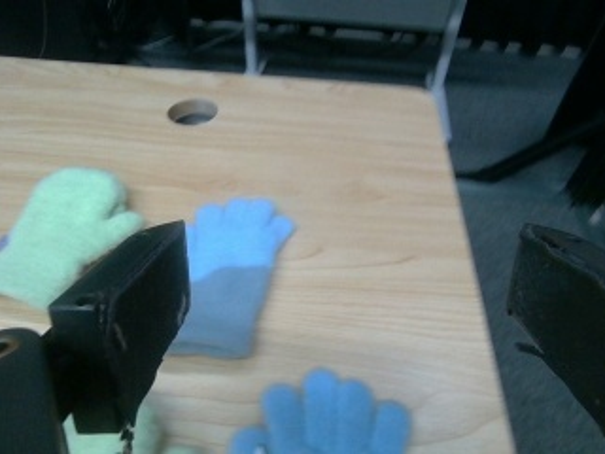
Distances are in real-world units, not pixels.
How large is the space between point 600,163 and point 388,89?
94.9cm

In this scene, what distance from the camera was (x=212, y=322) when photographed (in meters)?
0.233

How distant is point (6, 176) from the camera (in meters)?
0.341

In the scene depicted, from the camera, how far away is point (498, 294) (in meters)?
0.984

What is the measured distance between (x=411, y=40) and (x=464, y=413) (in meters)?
2.074

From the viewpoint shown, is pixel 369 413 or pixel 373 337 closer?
pixel 369 413

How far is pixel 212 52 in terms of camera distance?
1832 millimetres

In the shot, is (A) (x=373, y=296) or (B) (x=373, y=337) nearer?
(B) (x=373, y=337)

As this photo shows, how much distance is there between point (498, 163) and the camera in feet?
3.983

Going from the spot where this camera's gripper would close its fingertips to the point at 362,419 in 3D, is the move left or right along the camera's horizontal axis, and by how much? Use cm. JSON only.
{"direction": "right", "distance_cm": 2.0}

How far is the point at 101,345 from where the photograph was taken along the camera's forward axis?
6.2 cm

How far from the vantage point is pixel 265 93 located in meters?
0.444

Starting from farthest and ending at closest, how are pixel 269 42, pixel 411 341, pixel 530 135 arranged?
pixel 269 42, pixel 530 135, pixel 411 341

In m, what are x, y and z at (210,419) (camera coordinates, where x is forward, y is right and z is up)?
(0.214, -0.048, -0.100)

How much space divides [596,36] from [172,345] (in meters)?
1.211

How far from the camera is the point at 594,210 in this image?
1.180 meters

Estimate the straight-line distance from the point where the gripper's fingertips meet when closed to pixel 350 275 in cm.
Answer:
17.1

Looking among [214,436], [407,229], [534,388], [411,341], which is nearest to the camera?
[214,436]

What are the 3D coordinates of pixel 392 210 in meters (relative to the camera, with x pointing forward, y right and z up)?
(0.323, 0.071, 0.013)

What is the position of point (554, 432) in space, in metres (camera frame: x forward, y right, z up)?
(0.772, 0.482, -0.392)

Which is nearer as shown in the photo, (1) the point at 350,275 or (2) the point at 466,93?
(1) the point at 350,275

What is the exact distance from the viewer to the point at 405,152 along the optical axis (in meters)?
0.377

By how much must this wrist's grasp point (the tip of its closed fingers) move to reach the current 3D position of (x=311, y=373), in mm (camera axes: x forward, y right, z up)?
(113, -5, -74)

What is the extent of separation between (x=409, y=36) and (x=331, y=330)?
2078 mm

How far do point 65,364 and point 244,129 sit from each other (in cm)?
35.3

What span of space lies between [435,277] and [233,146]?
21.1cm

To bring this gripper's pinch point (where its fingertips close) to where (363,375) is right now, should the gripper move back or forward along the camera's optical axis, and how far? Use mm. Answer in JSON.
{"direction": "forward", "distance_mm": 119}
